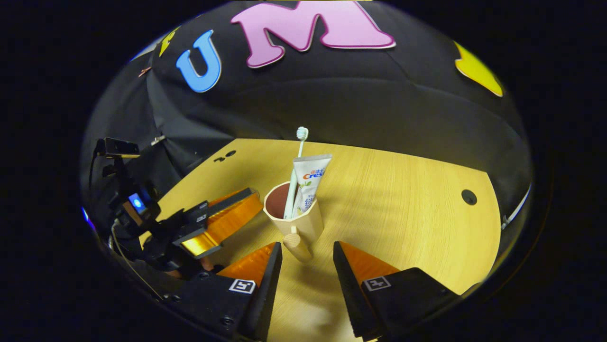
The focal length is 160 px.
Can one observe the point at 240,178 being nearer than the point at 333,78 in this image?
No

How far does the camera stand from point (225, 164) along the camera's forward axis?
1.846ft

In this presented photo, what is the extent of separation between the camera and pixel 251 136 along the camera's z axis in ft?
2.049

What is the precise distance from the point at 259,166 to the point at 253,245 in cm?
29.5

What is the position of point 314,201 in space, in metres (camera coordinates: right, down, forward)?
(0.013, 0.035, 0.178)

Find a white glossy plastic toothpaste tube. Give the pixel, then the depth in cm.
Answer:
(309, 180), 15.5 cm

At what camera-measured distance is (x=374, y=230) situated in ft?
0.708

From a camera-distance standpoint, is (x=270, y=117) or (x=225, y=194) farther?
(x=270, y=117)

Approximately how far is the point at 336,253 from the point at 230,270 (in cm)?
9.3

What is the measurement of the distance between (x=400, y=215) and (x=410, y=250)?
75 millimetres

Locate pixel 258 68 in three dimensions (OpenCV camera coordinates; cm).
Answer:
(-12.4, -33.2, 30.8)

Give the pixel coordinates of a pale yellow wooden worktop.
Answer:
(403,190)

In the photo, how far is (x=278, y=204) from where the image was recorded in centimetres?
22.6

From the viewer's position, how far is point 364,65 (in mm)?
217

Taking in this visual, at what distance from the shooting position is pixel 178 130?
671mm

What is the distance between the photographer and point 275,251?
121 millimetres

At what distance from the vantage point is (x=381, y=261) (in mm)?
88

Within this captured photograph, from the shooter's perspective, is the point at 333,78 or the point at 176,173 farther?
the point at 176,173

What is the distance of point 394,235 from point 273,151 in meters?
0.465

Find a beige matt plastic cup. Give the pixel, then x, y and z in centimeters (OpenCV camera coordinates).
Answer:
(296, 223), at (-0.8, 6.4, 17.1)
